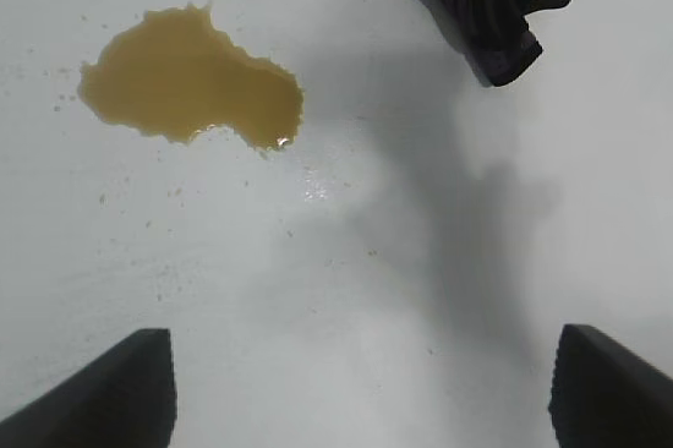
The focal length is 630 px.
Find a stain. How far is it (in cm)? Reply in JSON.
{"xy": [171, 78], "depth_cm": 30.8}
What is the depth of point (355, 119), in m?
0.340
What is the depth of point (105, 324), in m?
0.287
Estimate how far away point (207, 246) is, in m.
0.316
